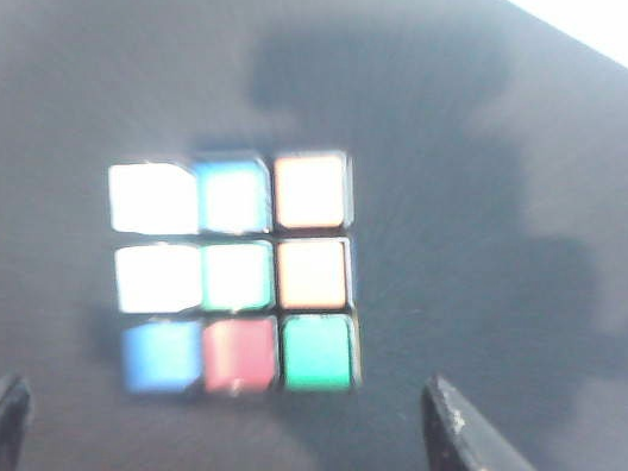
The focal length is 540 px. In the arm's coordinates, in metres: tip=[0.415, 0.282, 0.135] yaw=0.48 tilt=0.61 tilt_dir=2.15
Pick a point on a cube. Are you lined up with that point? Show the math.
Cube: pixel (234, 272)
Going straight down, the gripper lands at: (258, 339)
Gap right in the picture: about -0.006 m
Gap up in the picture: about 0.017 m
Picture right, in the arm's axes = (cos(yaw), sin(yaw)) = (cos(0.48), sin(0.48)) = (0.887, 0.462)
Picture up, in the arm's axes = (-sin(yaw), cos(yaw)) = (-0.462, 0.887)
Move = gap right * picture right + gap up * picture up = -0.006 * (0.887, 0.462) + 0.017 * (-0.462, 0.887) = (-0.013, 0.012) m
New position = tip + move = (0.415, 0.282) + (-0.013, 0.012) = (0.402, 0.294) m
Length of the move = sqrt((-0.013)^2 + 0.012^2) = 0.018 m
Lined up (within 0.02 m)? 0.018 < 0.02, so yes
